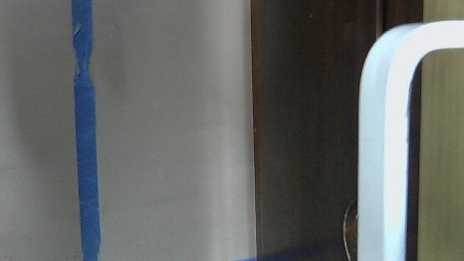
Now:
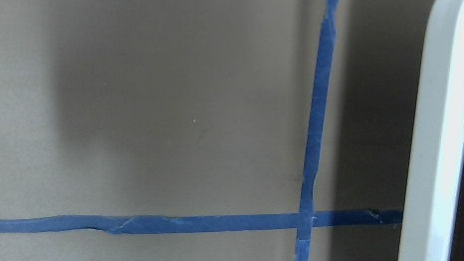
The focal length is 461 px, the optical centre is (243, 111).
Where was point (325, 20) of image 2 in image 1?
[77, 76]
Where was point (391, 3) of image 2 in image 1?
[159, 47]
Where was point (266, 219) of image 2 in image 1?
out of view
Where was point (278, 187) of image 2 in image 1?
out of view
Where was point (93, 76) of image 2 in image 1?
out of view
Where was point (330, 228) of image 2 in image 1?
out of view
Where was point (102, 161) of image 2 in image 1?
out of view
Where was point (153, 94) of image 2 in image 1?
out of view
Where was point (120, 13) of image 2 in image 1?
out of view
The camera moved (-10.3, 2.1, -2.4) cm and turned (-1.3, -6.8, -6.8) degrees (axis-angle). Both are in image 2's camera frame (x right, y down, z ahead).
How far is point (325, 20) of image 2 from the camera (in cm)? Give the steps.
Same point in image 1: (77, 76)
Lens distortion: small
With the camera's turn undone = (77, 76) rotated by (1.3, 6.8, 6.8) degrees = (142, 51)
Disparity in x = 142 − 325 = -183 px
Pixels from centre = 142 − 243 = -101 px
Depth = (focal length × move right − pixels from centre × move ahead) ÷ disparity = (461 × (-10.3) − (-101) × (-2.4)) ÷ (-183) = (-4748.3 − 242.4) ÷ (-183) = -4990.7 ÷ (-183) = 27.3 cm
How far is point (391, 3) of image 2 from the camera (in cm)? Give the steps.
Same point in image 1: (159, 47)
Lens distortion: small
With the camera's turn undone = (159, 47) rotated by (1.3, 6.8, 6.8) degrees = (223, 31)
Disparity in x = 223 − 391 = -168 px
Pixels from centre = 223 − 243 = -20 px
Depth = (focal length × move right − pixels from centre × move ahead) ÷ disparity = (461 × (-10.3) − (-20) × (-2.4)) ÷ (-168) = (-4748.3 − 48) ÷ (-168) = -4796.3 ÷ (-168) = 28.5 cm
